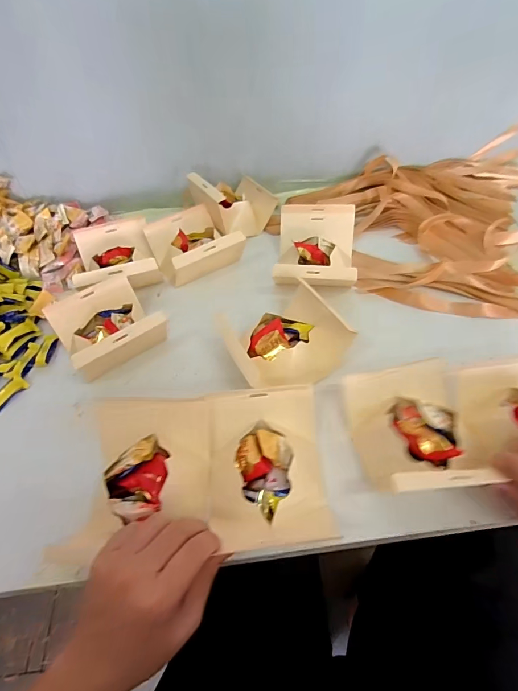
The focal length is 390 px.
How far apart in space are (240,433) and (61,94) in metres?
0.689

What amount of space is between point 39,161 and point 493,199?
872 millimetres

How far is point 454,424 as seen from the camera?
40.5 centimetres

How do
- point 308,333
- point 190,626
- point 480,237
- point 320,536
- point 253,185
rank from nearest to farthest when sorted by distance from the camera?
point 190,626
point 320,536
point 308,333
point 480,237
point 253,185

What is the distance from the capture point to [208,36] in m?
0.658

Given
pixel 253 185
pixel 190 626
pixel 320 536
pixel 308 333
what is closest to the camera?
pixel 190 626

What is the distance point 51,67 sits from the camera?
0.662 metres

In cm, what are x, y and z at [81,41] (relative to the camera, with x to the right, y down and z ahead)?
(-29.4, -50.1, 63.6)

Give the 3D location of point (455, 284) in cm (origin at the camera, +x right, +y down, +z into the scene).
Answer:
(30.8, -9.5, 60.5)

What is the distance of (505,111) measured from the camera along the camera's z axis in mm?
931

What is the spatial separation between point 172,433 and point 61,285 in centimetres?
39.0

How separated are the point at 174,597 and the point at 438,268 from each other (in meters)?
0.566

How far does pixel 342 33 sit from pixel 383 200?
1.043 ft

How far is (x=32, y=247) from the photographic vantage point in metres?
0.696

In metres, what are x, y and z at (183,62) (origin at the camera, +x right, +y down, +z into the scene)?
(-0.133, -0.499, 0.679)

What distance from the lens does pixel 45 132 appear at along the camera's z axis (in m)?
0.728

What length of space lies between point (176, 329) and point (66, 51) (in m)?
0.511

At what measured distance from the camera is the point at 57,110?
70.6cm

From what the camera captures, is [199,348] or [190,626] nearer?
[190,626]

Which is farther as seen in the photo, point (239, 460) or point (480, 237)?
point (480, 237)

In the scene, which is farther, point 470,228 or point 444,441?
point 470,228

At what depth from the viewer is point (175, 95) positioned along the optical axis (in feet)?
2.318

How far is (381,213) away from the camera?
0.707 m
